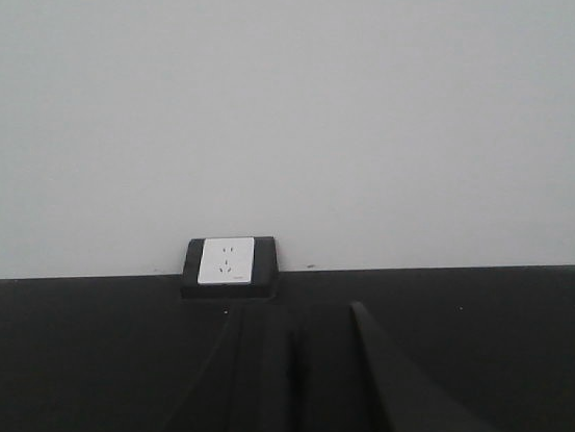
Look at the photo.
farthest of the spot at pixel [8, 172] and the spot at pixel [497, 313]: spot at pixel [8, 172]
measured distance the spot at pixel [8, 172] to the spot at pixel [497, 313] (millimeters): 790
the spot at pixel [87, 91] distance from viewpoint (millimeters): 794
